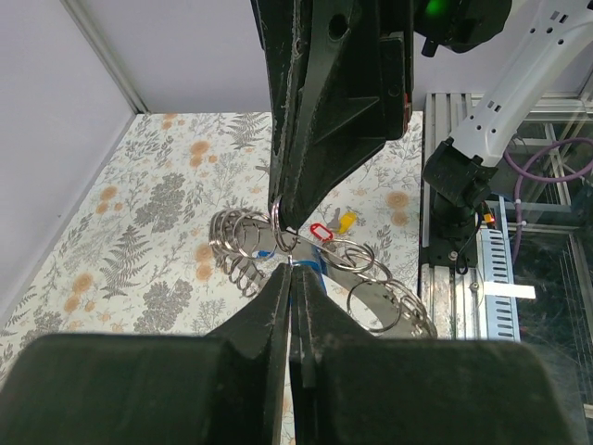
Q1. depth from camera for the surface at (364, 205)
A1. I'd say 0.646 metres.

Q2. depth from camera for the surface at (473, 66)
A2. I'd say 0.712 metres.

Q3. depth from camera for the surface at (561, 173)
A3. I'd say 0.619 metres.

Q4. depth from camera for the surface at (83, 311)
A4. I'd say 0.628 metres.

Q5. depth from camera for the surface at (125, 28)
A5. I'd say 0.786 metres.

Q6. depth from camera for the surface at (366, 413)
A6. I'd say 0.029 metres.

